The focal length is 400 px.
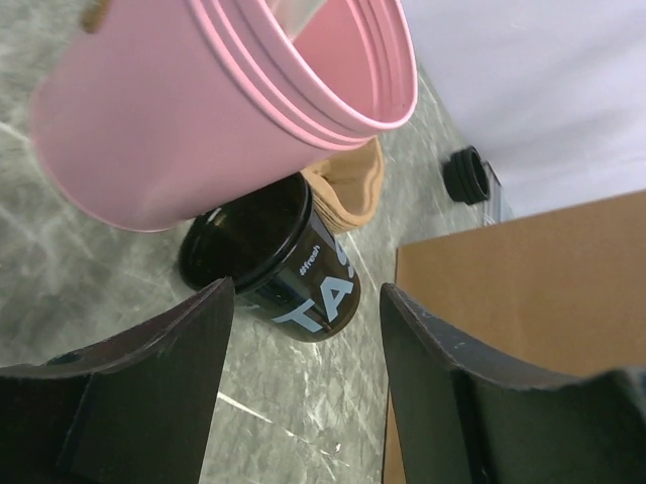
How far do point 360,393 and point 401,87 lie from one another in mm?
265

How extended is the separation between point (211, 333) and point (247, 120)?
2.72 inches

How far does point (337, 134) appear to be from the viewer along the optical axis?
0.460 ft

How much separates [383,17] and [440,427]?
6.81 inches

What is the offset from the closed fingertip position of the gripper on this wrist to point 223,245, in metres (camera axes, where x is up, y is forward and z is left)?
(0.017, 0.069, 0.048)

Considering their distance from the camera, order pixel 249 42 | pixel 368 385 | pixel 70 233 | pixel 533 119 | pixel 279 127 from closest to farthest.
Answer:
pixel 249 42 < pixel 279 127 < pixel 70 233 < pixel 368 385 < pixel 533 119

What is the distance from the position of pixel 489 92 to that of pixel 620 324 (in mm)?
539

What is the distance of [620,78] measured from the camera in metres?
0.628

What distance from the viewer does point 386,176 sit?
0.466 meters

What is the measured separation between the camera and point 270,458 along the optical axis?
26.0cm

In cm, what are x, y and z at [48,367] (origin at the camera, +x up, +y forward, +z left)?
(-2.2, 7.1, 5.0)

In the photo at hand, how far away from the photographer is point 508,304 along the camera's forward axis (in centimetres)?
34.5

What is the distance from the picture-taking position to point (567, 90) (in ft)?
2.174

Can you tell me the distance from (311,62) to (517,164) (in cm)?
73.2

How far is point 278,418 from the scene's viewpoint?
0.272 metres

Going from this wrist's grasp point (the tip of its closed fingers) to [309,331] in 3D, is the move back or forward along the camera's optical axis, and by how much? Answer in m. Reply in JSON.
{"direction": "forward", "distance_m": 0.098}

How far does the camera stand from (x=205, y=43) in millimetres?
111

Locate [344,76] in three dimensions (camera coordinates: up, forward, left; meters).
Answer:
(0.084, 0.195, -0.011)

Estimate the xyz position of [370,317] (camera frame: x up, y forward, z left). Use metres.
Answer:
(-0.070, 0.383, -0.048)

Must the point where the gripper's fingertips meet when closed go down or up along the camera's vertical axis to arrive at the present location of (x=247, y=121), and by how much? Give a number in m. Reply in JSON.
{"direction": "up", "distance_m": 0.058}

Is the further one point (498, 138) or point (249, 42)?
point (498, 138)

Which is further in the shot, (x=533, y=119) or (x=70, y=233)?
(x=533, y=119)

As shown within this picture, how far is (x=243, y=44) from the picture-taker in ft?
0.358

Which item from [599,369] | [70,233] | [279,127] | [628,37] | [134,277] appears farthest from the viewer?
[628,37]

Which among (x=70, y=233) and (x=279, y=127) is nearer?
(x=279, y=127)

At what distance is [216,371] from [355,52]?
0.509 feet

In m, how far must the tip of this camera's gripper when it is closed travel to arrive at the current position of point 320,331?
0.107
